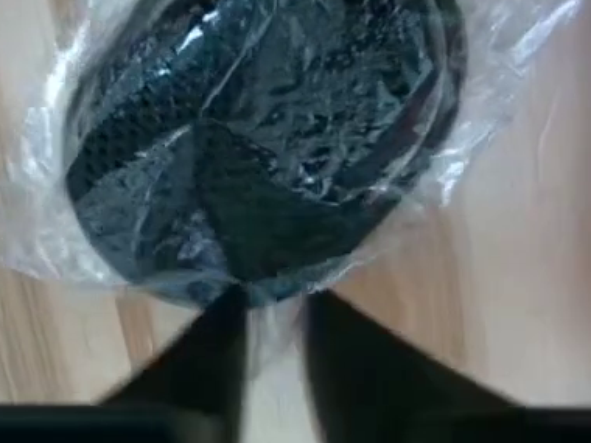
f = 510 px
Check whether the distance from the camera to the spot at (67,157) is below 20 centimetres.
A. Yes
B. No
A
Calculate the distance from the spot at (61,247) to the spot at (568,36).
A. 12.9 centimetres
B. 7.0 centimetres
A
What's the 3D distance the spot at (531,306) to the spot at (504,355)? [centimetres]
1.3 centimetres
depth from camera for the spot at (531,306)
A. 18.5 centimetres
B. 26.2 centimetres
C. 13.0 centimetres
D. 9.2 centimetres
C
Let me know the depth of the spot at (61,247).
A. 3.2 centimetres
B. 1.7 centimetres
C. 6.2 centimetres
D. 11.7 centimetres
D
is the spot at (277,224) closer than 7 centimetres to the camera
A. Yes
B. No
B
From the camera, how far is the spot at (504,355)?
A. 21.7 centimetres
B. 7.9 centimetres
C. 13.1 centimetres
C
